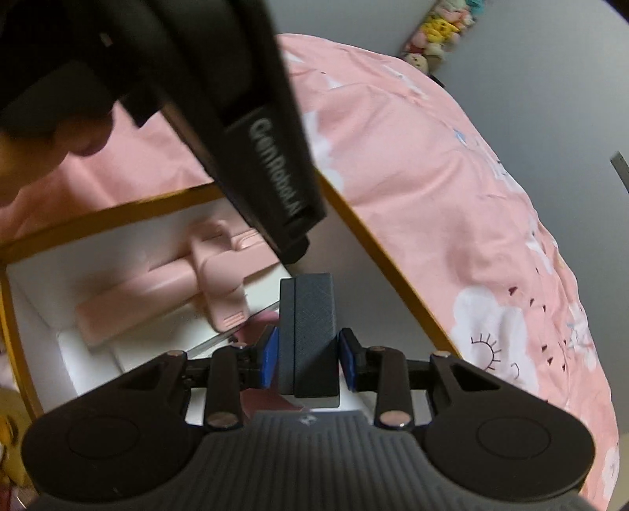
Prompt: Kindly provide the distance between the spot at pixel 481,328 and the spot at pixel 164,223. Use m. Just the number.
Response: 0.346

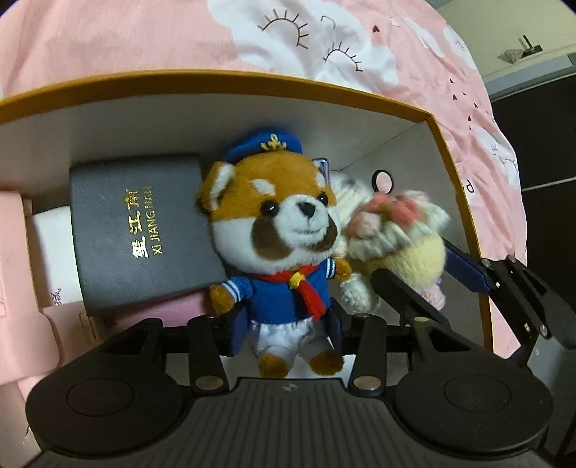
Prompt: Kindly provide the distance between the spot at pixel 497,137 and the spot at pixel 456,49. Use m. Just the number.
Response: 0.416

